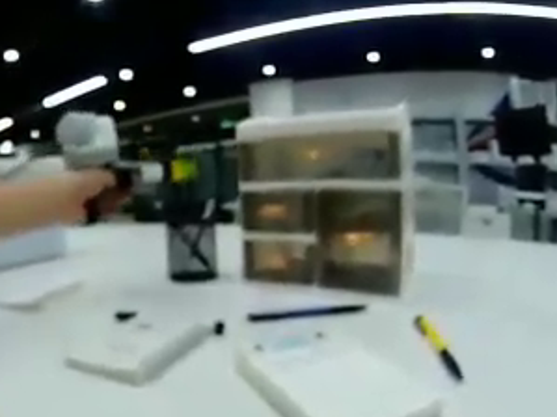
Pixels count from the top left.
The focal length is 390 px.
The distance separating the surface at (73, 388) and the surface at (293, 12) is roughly 4.3 metres.
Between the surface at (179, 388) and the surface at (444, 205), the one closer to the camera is the surface at (179, 388).
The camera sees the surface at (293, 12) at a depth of 3.9 metres.
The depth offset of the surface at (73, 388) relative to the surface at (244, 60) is -5.2 metres.
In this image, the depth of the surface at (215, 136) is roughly 5.7 metres.
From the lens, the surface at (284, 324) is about 0.4 metres away.
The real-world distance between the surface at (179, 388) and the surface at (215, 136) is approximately 5.6 metres.
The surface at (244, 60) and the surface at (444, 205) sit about 4.2 metres from each other.
